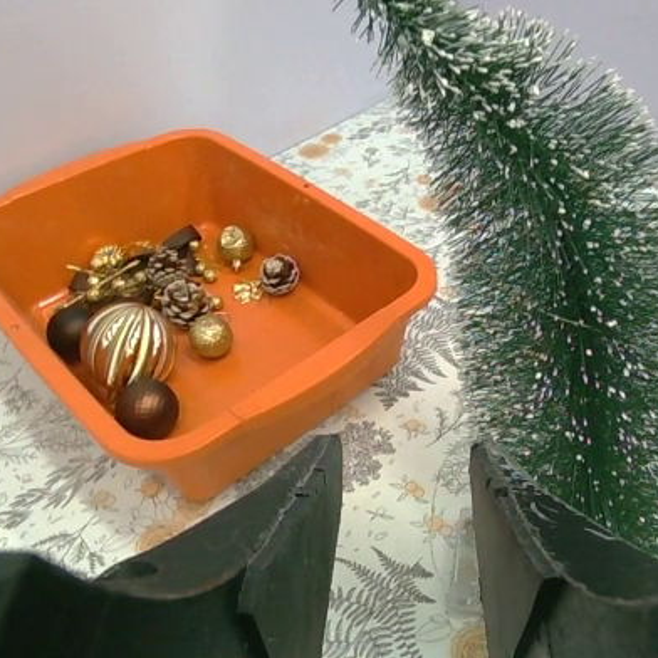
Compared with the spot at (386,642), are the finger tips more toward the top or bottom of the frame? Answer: Top.
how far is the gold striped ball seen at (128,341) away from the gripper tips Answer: About 0.438 m.
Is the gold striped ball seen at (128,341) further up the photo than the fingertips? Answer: Yes.
